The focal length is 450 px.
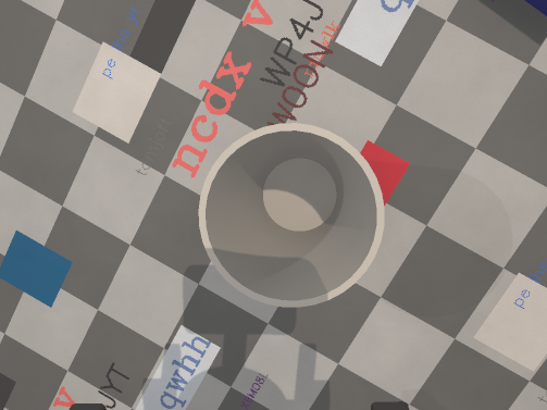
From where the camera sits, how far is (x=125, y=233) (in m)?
0.313

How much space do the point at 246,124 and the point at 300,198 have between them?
0.060m

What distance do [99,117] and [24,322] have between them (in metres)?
0.164

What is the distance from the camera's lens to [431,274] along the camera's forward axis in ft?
0.971

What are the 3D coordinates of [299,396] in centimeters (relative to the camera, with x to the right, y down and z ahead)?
(1.9, 13.6, 31.4)

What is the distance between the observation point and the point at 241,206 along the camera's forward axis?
246 mm

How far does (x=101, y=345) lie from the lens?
0.324 meters

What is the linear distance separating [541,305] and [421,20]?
195mm

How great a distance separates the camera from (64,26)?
0.301 metres

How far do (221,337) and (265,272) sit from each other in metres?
0.121

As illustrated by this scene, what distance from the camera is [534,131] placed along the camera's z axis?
0.281m

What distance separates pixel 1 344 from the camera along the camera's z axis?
332 millimetres

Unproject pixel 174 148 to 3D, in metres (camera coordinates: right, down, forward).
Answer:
(-0.067, -0.038, 0.303)

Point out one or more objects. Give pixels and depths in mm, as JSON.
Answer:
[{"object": "cup", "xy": [291, 214], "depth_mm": 296}]

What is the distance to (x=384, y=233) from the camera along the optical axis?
296mm
